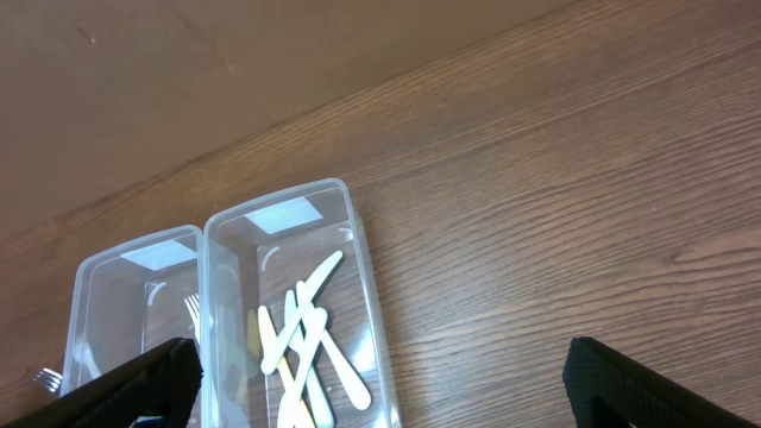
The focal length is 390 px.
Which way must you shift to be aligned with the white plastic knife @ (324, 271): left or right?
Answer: left
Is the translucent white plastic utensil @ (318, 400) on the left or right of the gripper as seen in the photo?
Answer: left
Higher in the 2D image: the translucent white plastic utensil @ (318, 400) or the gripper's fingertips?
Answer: the gripper's fingertips
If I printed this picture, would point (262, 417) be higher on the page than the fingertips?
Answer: no
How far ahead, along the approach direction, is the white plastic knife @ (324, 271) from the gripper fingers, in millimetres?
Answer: 349mm
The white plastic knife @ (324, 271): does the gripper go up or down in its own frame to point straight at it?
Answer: down
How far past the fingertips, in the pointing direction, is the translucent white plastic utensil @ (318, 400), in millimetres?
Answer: 241mm
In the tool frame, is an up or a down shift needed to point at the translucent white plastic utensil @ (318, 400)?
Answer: down
